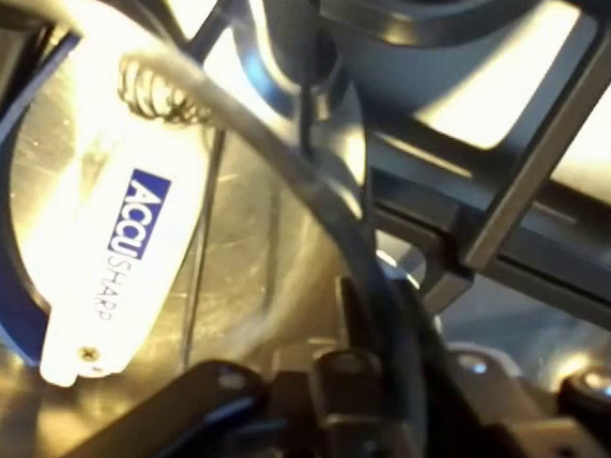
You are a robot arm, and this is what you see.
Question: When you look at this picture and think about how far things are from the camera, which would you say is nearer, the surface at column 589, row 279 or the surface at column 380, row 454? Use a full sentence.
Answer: Between the surface at column 589, row 279 and the surface at column 380, row 454, the one more in the foreground is the surface at column 380, row 454.

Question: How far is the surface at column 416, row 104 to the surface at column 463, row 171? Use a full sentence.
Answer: Going straight from the surface at column 416, row 104 to the surface at column 463, row 171 covers 35 mm.

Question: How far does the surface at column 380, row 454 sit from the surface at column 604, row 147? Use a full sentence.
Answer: Measured point to point, the surface at column 604, row 147 and the surface at column 380, row 454 are 267 mm apart.

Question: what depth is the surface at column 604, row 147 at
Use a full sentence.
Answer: The estimated depth of the surface at column 604, row 147 from the camera is 332 mm.

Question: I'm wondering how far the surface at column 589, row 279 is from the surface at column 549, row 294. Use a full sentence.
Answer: The segment joining the surface at column 549, row 294 and the surface at column 589, row 279 has a length of 16 mm.

